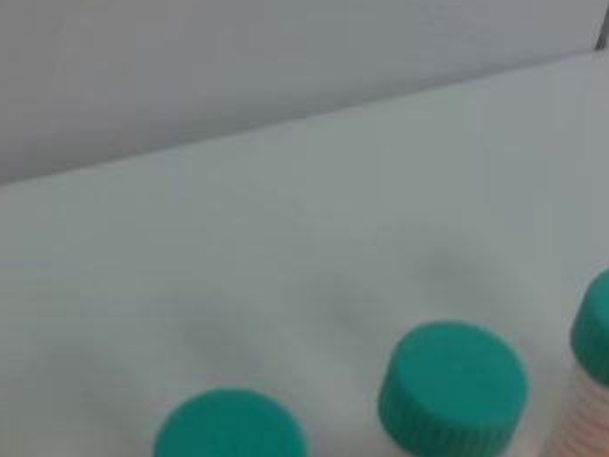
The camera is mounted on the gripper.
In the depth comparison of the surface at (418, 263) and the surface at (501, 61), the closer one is the surface at (418, 263).
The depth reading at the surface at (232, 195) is 39.6 centimetres.
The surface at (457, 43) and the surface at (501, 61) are 2.9 centimetres apart.
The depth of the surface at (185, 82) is 40.2 centimetres.
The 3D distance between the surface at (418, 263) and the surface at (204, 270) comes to 7.5 centimetres.
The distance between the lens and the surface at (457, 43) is 45.1 centimetres.
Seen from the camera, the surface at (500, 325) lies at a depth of 35.6 centimetres.
